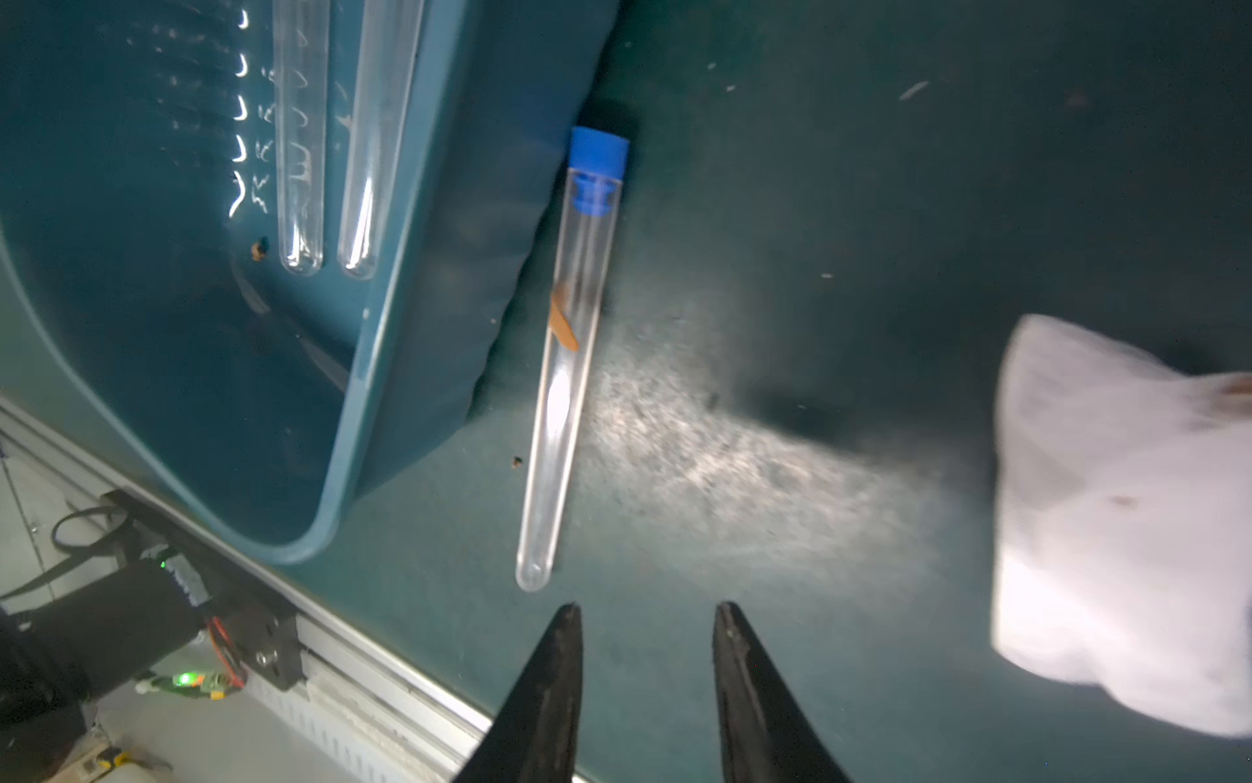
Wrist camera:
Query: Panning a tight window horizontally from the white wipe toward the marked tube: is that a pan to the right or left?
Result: Left.
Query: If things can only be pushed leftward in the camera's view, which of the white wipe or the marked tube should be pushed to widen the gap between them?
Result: The marked tube.
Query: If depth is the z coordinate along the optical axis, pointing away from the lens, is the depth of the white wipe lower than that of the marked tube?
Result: Yes.
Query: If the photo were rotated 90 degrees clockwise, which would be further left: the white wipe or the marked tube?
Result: The white wipe.
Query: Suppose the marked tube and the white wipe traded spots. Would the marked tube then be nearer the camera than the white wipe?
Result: Yes.
